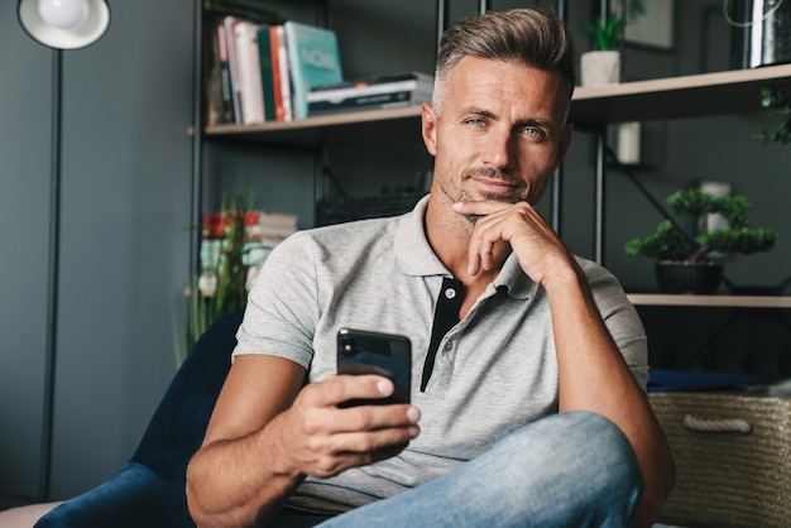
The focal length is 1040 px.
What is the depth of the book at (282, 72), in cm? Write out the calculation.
Opposite edges: (276, 25), (285, 121)
Actual span ≈ 27.8 cm
Span in the image = √((285 - 276)² + (121 - 25)²) = 96 px
Distance from the camera = focal length × actual span / span in the image = 1040 × 27.8 / 96 = 301.2 cm
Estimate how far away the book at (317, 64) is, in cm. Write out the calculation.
Opposite edges: (291, 21), (301, 119)
Actual span ≈ 28.6 cm
Span in the image = √((301 - 291)² + (119 - 21)²) = 99 px
Distance from the camera = focal length × actual span / span in the image = 1040 × 28.6 / 99 = 300.4 cm
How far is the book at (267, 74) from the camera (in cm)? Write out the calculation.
Opposite edges: (262, 28), (271, 120)
Actual span ≈ 27.0 cm
Span in the image = √((271 - 262)² + (120 - 28)²) = 92 px
Distance from the camera = focal length × actual span / span in the image = 1040 × 27.0 / 92 = 305.2 cm
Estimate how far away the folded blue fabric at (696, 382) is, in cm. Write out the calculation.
Opposite edges: (648, 380), (759, 380)
Actual span ≈ 25.2 cm
Span in the image = 759 - 648 = 111 px
Distance from the camera = focal length × actual span / span in the image = 1040 × 25.2 / 111 = 236.1 cm
